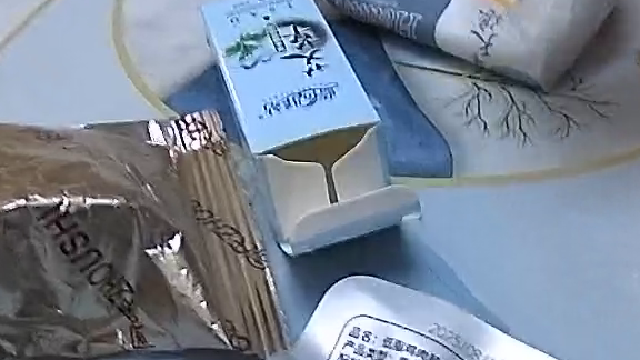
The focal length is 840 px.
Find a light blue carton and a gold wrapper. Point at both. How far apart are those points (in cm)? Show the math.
Light blue carton: pixel (305, 110), depth ≈ 18.7 cm
Gold wrapper: pixel (95, 241), depth ≈ 15.8 cm
Offset in the image plane ≈ 4.9 cm
Depth offset = 18.7 - 15.8 = 2.9 cm
Straight-line distance = √(offset in the image plane² + depth offset²) = √(4.9² + 2.9²) = 5.7 cm
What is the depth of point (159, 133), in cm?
22.2
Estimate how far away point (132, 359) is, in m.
0.18
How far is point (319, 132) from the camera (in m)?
0.18
